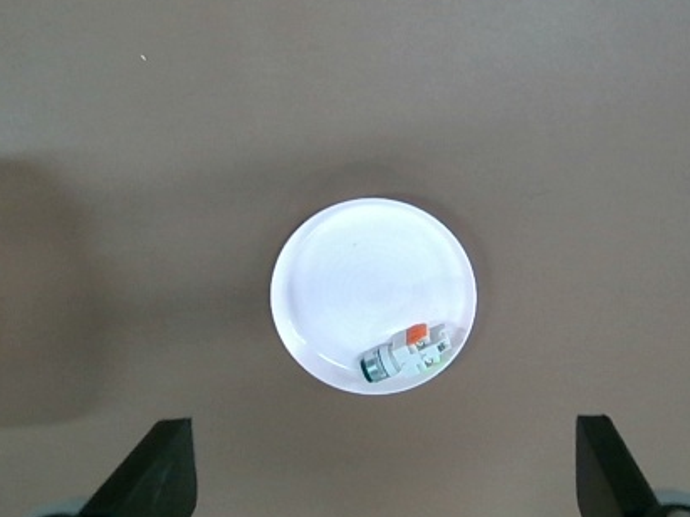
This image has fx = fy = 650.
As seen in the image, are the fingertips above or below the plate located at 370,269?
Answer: In the image, the fingertips are below the plate located at 370,269.
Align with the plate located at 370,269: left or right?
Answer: The plate located at 370,269? left.
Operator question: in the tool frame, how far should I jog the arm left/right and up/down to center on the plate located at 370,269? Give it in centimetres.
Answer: Shift 3.8 cm left and 6.0 cm down.
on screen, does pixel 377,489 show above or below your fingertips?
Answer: In the image, pixel 377,489 is below the fingertips.
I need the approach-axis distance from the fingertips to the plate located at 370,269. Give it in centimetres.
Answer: Close to 42.6 cm.
